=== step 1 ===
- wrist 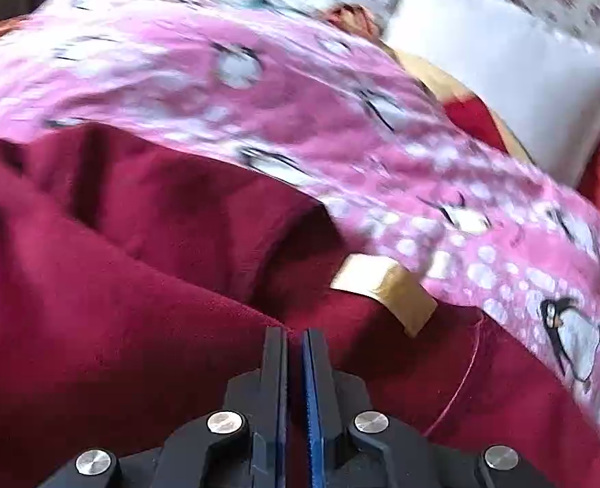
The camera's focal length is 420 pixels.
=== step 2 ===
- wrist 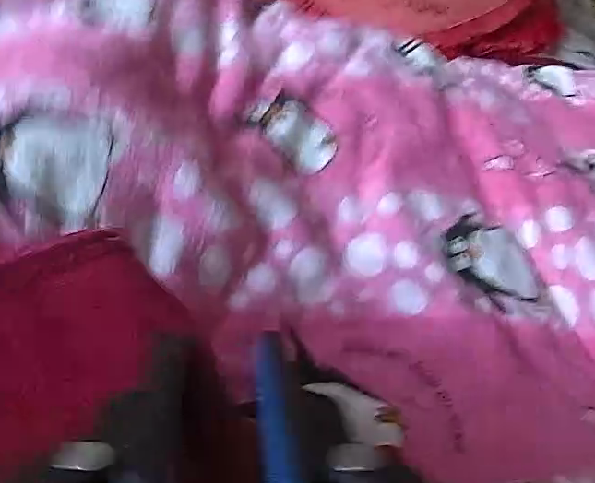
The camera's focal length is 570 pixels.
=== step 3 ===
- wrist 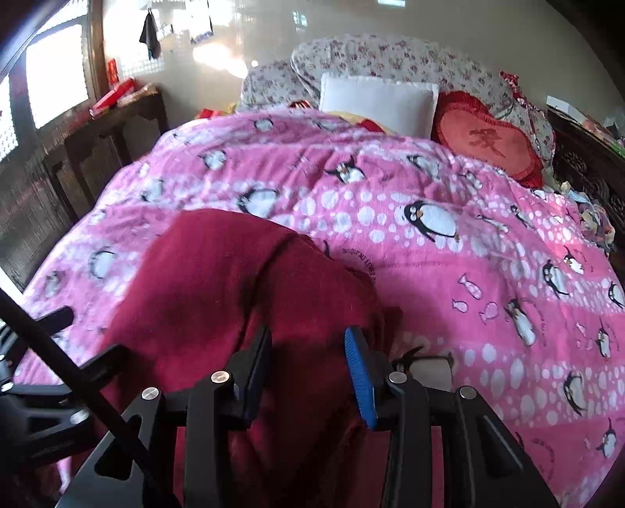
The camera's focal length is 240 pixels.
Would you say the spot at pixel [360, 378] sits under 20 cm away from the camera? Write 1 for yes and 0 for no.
1

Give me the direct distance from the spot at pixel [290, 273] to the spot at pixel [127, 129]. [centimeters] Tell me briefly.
roughly 249.0 cm

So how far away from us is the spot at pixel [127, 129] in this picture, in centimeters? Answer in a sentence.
The camera is 145.8 cm from the spot at pixel [127, 129].

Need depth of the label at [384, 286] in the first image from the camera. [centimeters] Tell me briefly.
15.2 cm or so.

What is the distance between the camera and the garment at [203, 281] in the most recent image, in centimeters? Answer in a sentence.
Its depth is about 13.4 cm.

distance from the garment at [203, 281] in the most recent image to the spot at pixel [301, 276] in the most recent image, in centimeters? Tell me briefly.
5.8 cm or so.

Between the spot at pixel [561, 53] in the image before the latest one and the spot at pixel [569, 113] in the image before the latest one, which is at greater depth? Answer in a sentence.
It would be the spot at pixel [561, 53] in the image before the latest one.

